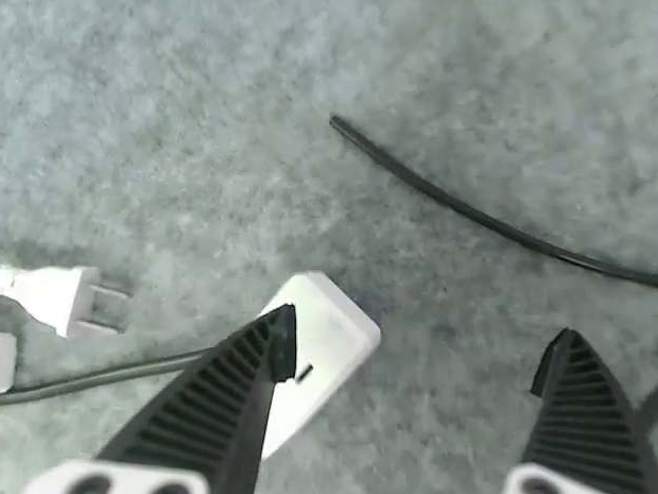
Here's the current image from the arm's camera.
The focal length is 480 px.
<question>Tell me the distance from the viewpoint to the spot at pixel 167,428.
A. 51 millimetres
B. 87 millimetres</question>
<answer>B</answer>
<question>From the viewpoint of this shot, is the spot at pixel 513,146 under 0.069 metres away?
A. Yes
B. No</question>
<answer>B</answer>
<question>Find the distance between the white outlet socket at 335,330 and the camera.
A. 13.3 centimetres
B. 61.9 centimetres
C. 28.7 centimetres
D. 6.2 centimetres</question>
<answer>A</answer>
